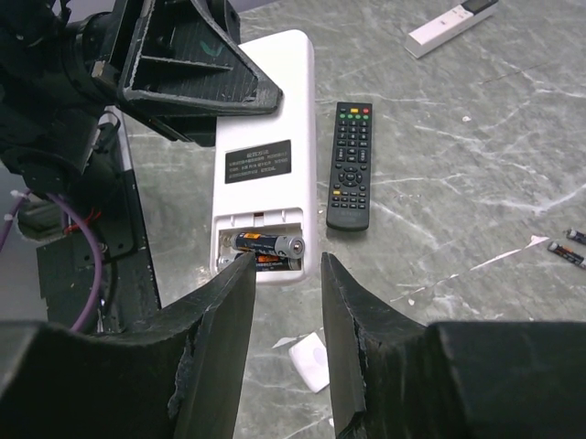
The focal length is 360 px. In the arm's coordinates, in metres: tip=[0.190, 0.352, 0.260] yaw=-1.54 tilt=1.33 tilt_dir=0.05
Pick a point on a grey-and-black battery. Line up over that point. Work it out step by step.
Grey-and-black battery: at (281, 246)
Going straight down, the gripper lands at: (290, 274)
Error right in the picture ≈ -0.004 m
Error up in the picture ≈ 0.010 m
Picture right, in the arm's axes = (cos(yaw), sin(yaw)) = (cos(-1.54), sin(-1.54)) = (0.031, -1.000)
Picture up, in the arm's axes = (-sin(yaw), cos(yaw)) = (1.000, 0.031)
Move = error right × picture right + error up × picture up = -0.004 × (0.031, -1.000) + 0.010 × (1.000, 0.031) = (0.010, 0.004) m
Target = tip + move = (0.190, 0.352) + (0.010, 0.004) = (0.200, 0.356) m
Length of the move = √(0.010² + 0.004²) = 0.011 m
Lined up to begin with (within 0.02 m)? 0.011 < 0.02, so yes
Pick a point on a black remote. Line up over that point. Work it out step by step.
Black remote: at (349, 192)
Going straight down, the gripper lands at: (290, 274)
Error right in the picture ≈ 0.044 m
Error up in the picture ≈ 0.157 m
Picture right, in the arm's axes = (cos(yaw), sin(yaw)) = (cos(-1.54), sin(-1.54)) = (0.031, -1.000)
Picture up, in the arm's axes = (-sin(yaw), cos(yaw)) = (1.000, 0.031)
Move = error right × picture right + error up × picture up = 0.044 × (0.031, -1.000) + 0.157 × (1.000, 0.031) = (0.158, -0.039) m
Target = tip + move = (0.190, 0.352) + (0.158, -0.039) = (0.348, 0.313) m
Length of the move = √(0.158² + (-0.039)²) = 0.163 m
Lined up to begin with (within 0.02 m)? 0.163 ≥ 0.02, so no
